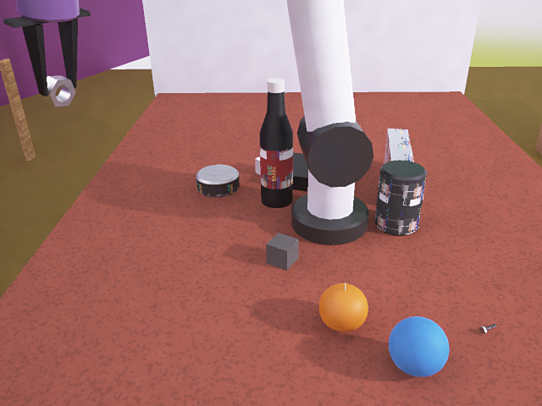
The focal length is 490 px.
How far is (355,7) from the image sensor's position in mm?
1426

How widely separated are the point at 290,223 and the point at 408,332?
359mm

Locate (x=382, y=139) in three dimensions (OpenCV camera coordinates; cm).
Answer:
(27.2, -15.6, 120.3)

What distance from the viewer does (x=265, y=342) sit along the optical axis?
2.032 feet

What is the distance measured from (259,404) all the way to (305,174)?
20.32 inches

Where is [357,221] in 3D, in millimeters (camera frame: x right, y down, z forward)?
(142, 30, 803)

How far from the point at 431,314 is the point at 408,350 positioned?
0.139m

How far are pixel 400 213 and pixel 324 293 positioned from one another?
0.810ft

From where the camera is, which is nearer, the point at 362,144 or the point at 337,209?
the point at 362,144

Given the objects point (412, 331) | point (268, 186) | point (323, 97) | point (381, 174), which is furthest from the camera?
point (268, 186)

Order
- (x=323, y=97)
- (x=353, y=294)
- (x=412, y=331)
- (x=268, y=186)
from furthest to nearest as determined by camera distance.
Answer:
(x=268, y=186)
(x=323, y=97)
(x=353, y=294)
(x=412, y=331)

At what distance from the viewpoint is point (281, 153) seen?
0.861m

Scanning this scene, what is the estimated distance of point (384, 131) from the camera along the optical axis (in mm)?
1247

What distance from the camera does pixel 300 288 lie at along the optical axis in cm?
71.0

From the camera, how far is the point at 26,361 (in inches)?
23.49

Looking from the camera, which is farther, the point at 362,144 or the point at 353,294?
the point at 362,144

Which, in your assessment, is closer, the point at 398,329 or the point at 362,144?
the point at 398,329

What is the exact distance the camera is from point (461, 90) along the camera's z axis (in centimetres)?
153.7

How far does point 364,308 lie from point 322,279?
4.91 inches

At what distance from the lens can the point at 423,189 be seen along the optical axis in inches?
31.31

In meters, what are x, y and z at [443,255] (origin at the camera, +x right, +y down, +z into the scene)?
(0.273, 0.082, 0.777)

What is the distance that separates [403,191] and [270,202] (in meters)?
0.249

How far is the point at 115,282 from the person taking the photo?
2.391 feet
